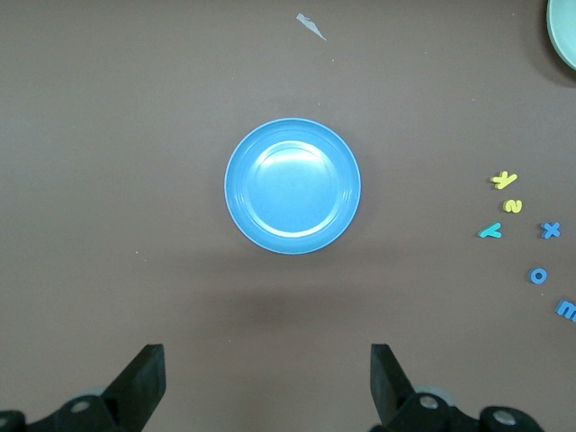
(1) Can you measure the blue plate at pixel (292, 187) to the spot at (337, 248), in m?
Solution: 0.118
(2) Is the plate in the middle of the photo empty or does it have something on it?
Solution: The plate in the middle is empty.
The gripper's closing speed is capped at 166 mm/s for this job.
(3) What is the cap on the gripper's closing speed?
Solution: 166 mm/s
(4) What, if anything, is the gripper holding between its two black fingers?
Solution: The gripper is holding nothing.
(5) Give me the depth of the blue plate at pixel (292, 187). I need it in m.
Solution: 0.522
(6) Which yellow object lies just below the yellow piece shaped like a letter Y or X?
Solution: Another small yellow letter-shaped piece, with rounded humps, lies just below it.
